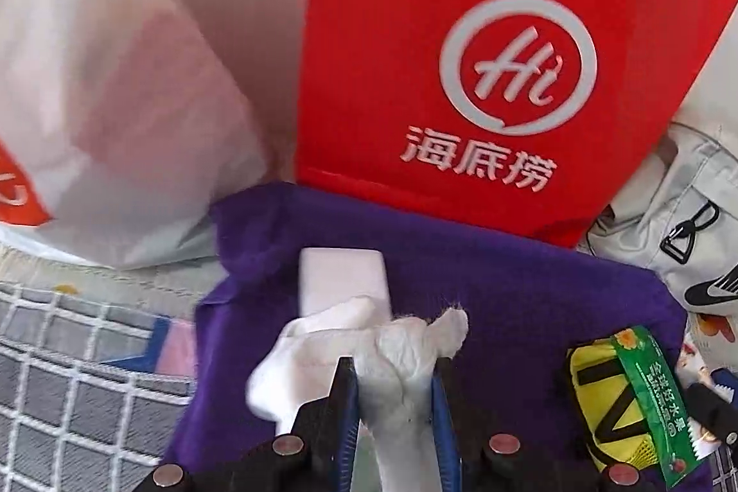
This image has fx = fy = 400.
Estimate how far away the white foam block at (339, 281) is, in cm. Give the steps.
Physical span ≈ 5.2 cm
Endpoints: (298, 281), (387, 283)
Span in pixels = √((387 − 298)² + (283 − 281)²) = 89 px
Distance from the camera = focal length × physical span / span in pixels = 400 × 5.2 / 89 = 23.4 cm
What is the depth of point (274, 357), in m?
0.179
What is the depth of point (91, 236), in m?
0.174
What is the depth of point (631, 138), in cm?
20.7
